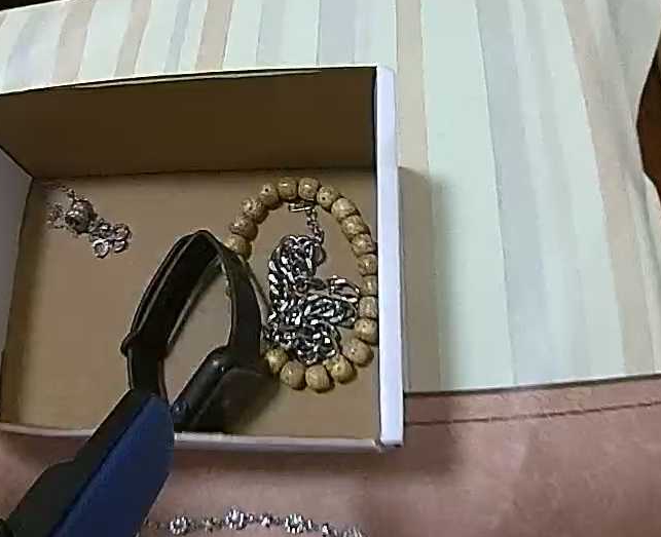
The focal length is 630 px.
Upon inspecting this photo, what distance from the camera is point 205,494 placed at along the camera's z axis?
0.232 metres

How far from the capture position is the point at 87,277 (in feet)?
0.866

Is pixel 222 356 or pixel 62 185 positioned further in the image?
pixel 62 185

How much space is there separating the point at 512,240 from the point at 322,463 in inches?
4.57

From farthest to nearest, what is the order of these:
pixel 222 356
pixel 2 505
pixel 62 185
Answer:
pixel 62 185 → pixel 2 505 → pixel 222 356

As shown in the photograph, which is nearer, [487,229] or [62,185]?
[487,229]

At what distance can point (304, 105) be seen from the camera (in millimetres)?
221

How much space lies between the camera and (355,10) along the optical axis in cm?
29.3

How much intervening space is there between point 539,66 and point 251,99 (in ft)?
0.464

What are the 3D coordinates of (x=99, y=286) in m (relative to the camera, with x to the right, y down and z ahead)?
(-0.101, 0.009, 0.262)

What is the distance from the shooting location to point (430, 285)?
248 mm

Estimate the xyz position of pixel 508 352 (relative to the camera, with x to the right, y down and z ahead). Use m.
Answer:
(0.067, 0.033, 0.235)

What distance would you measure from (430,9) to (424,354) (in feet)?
0.551

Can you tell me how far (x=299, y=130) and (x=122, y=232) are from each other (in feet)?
0.303

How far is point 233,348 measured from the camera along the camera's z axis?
8.50 inches

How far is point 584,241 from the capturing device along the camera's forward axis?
245 millimetres

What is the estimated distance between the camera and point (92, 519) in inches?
3.22

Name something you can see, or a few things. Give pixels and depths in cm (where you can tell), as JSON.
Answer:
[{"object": "table", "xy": [518, 178], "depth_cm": 25.7}, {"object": "silver chain", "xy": [309, 306]}, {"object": "black band", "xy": [191, 321]}, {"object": "wooden bead bracelet", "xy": [335, 239]}]
